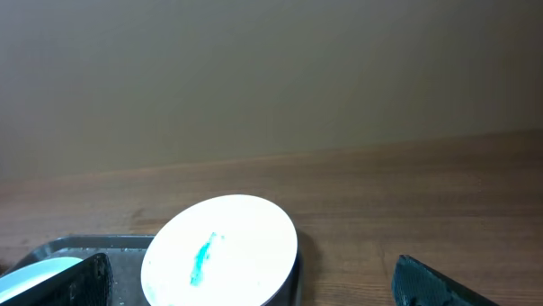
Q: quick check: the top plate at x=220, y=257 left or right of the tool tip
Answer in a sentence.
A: With respect to the fingers, the top plate at x=220, y=257 is located on the left.
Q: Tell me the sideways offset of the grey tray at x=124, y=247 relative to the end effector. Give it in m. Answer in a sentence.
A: Centering the tool tip on the grey tray at x=124, y=247 calls for a sideways translation of 0.187 m to the left.
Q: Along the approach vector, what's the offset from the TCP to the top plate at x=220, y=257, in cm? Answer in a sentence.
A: The gripper's remaining advance to be level with the top plate at x=220, y=257 is 20.1 cm.
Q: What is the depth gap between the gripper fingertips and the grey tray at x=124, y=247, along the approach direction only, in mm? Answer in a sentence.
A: Along the tool axis, the grey tray at x=124, y=247 sits beyond the tool tip by 257 mm.
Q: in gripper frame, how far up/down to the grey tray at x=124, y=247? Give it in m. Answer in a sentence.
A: The up/down move of the end effector in its own frame that lines it up with the grey tray at x=124, y=247 is 0.218 m down.
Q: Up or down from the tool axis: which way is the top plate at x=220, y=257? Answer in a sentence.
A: In the gripper's frame, pointing straight at the top plate at x=220, y=257 requires the gripper to move down.
